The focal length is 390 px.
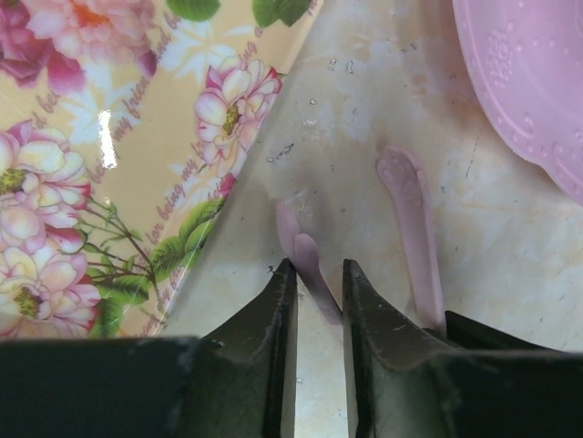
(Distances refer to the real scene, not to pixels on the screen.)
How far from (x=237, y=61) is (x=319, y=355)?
0.398 feet

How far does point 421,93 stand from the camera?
6.06 inches

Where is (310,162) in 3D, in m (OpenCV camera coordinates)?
(0.007, -0.021, 0.148)

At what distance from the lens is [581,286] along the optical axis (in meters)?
0.212

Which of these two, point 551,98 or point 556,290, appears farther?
point 556,290

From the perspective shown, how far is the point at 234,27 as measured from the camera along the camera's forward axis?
0.414 ft

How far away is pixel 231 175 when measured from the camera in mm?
124

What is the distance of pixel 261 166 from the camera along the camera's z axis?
143 mm

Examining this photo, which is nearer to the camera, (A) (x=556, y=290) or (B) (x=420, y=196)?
(B) (x=420, y=196)

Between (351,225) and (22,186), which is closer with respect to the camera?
(22,186)

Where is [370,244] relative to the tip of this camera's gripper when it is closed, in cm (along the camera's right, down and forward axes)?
(2.2, -0.9, 1.5)

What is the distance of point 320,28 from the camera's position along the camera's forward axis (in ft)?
0.449

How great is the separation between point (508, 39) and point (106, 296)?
0.590 ft

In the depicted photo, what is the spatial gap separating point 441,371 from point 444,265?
0.491ft

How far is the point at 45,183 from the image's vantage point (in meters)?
0.122

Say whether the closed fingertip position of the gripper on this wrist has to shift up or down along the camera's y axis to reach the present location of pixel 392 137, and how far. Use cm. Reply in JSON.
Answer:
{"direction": "up", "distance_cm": 5.2}

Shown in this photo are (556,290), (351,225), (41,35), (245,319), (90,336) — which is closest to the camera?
(245,319)

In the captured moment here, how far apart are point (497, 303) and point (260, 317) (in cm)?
15.4

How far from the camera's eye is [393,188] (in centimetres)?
16.1

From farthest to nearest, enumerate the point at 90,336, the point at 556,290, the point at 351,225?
the point at 556,290 → the point at 351,225 → the point at 90,336

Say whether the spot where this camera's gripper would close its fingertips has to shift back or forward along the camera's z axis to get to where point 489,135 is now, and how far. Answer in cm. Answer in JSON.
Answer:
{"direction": "forward", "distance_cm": 1.9}

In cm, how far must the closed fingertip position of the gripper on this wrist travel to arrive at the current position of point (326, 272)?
1.3

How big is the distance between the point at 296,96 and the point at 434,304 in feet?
0.375

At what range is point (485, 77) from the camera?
13.8cm

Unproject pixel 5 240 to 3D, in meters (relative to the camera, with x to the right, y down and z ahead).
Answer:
(-0.085, 0.006, 0.123)

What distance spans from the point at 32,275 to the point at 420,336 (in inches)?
4.62

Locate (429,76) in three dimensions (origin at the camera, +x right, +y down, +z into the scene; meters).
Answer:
(0.055, -0.057, 0.153)
